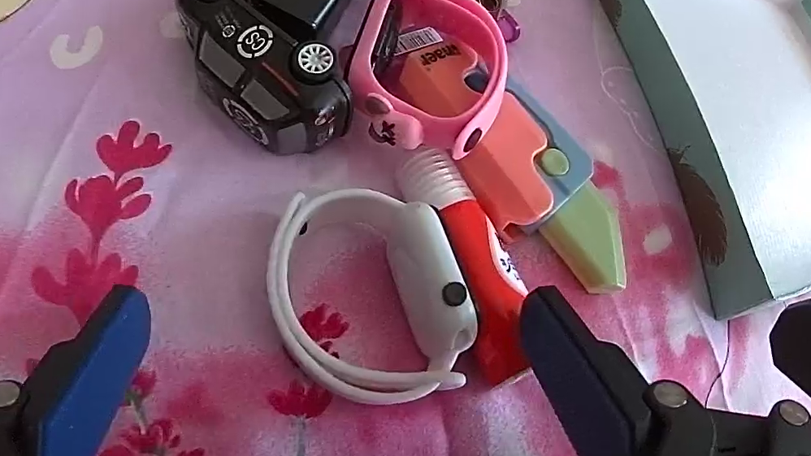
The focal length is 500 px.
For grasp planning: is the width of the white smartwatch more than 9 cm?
No.
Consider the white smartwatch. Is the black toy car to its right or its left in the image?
Left.
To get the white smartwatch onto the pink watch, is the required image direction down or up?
Up.
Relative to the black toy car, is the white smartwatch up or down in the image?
Down.
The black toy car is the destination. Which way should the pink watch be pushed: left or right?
Left.
